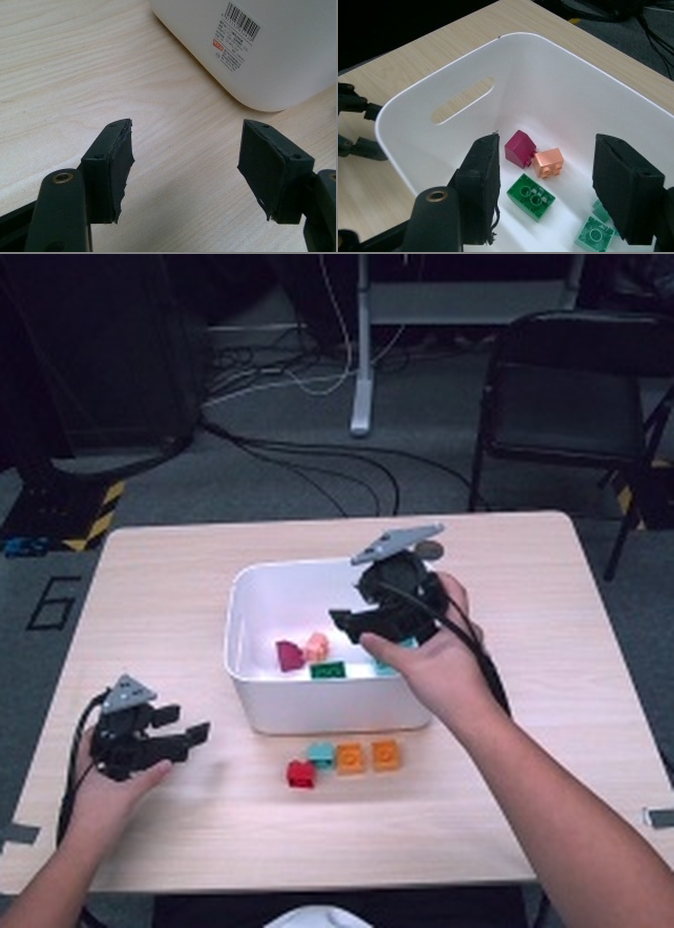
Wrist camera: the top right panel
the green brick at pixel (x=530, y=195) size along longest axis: 1.8 inches
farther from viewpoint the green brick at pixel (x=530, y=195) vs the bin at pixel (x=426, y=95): the green brick
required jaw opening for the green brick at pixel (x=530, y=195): 1.3 inches
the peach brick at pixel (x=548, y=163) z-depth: 11.6 inches
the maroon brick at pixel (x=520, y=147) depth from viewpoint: 12.2 inches
